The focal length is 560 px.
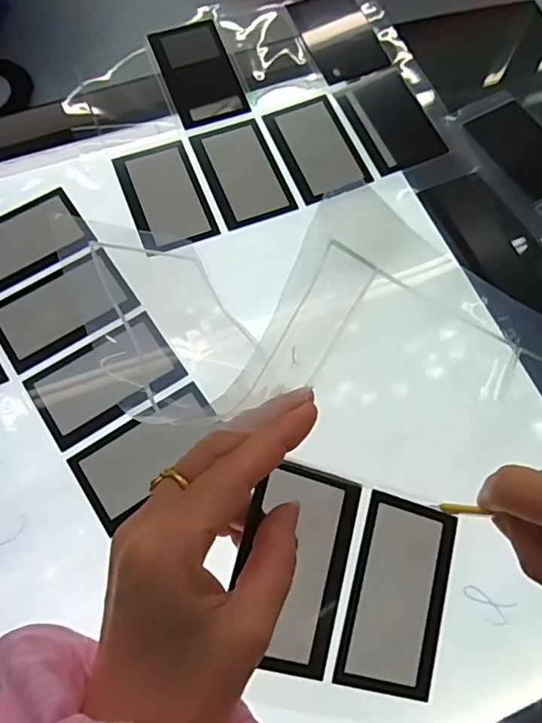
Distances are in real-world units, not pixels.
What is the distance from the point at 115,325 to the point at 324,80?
247 mm

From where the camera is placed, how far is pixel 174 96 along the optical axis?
1.353 feet

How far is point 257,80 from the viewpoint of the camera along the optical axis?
423 mm

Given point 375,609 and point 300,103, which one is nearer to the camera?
point 375,609

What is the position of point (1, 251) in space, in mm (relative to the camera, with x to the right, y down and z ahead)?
(-178, -73, 367)

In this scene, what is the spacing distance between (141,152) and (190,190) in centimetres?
5.0

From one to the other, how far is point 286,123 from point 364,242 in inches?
4.45

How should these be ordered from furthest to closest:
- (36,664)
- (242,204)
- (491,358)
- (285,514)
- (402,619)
1. (242,204)
2. (491,358)
3. (402,619)
4. (285,514)
5. (36,664)

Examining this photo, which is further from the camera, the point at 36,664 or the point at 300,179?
the point at 300,179

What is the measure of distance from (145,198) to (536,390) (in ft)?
0.931

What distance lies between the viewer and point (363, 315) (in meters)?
0.360

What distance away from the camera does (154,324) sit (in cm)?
35.0

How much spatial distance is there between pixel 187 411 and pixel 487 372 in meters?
0.184

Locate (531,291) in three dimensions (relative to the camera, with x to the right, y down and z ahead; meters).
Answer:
(0.169, -0.046, 0.360)

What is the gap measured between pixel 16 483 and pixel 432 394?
246mm

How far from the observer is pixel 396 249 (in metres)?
0.380

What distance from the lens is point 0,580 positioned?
287 millimetres

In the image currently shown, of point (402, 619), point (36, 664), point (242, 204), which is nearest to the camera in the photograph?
point (36, 664)

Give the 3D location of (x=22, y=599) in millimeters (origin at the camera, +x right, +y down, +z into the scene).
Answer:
(-128, 122, 286)

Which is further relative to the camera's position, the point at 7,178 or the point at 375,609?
the point at 7,178

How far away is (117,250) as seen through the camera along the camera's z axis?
369 mm

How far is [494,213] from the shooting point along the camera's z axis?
39.2 centimetres

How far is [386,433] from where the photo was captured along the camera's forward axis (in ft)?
1.079
